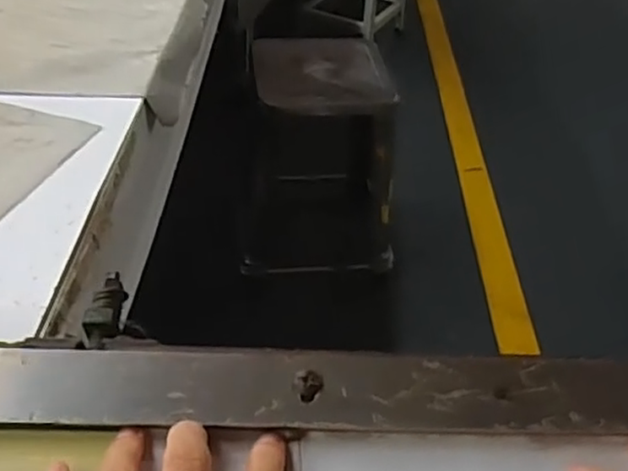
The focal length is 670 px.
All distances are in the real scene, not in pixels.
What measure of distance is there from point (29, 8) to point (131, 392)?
31.07 inches

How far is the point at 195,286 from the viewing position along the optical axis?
1.658 metres

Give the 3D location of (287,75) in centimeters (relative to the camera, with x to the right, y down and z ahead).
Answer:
(-5.5, -33.3, 139.9)

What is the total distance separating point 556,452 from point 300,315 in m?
1.274

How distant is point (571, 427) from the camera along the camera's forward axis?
0.317 m

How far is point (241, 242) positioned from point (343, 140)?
35.6 cm

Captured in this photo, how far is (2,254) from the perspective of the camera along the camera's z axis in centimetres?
55.3

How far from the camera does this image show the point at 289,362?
32.5cm

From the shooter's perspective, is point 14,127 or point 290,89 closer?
point 14,127

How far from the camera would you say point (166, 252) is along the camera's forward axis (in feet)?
5.471

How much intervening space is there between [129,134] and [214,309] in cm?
93.1

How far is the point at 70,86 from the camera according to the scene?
30.79 inches

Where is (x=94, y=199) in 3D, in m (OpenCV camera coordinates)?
(-0.202, -0.033, 0.618)

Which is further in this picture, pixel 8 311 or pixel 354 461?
pixel 8 311

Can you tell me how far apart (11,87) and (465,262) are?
1291 millimetres

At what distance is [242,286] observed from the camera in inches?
63.99

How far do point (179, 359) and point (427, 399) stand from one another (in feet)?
0.393

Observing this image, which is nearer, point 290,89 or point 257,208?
point 290,89

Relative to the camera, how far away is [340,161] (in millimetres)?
1668

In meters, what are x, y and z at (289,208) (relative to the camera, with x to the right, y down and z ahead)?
(-0.058, -0.064, 1.625)

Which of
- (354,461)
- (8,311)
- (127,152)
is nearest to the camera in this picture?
(354,461)

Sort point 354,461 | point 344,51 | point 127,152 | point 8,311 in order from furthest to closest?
point 344,51, point 127,152, point 8,311, point 354,461

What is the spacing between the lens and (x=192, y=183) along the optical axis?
1740mm
